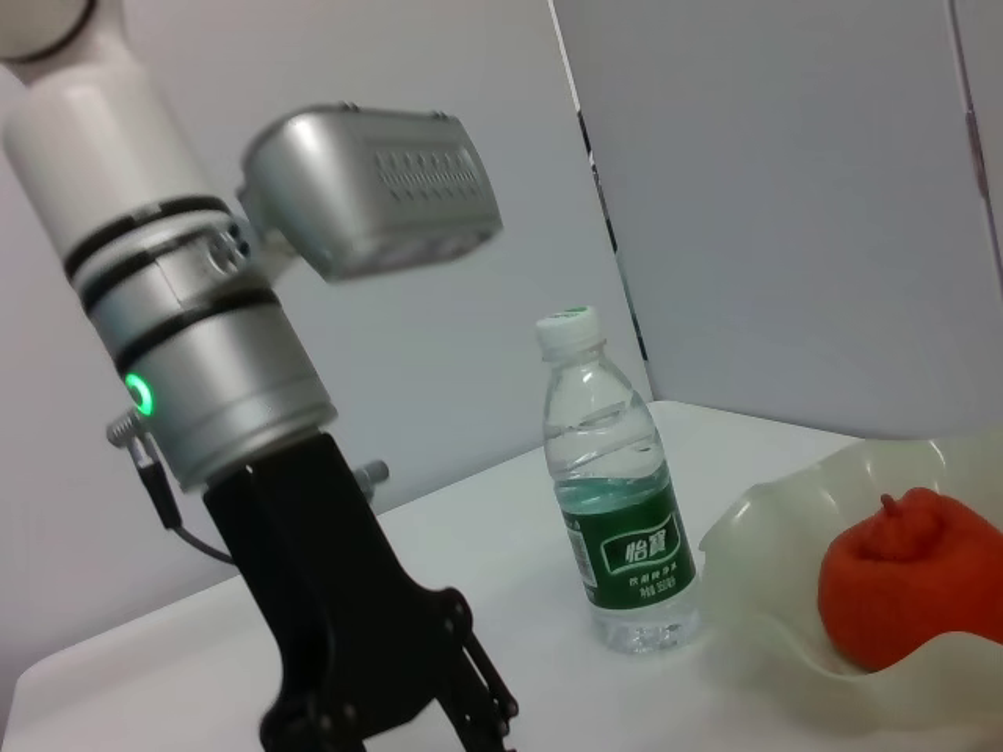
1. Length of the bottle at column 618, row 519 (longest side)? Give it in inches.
7.1 inches
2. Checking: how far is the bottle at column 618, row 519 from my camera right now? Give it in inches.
18.5 inches
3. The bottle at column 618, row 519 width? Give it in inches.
2.3 inches
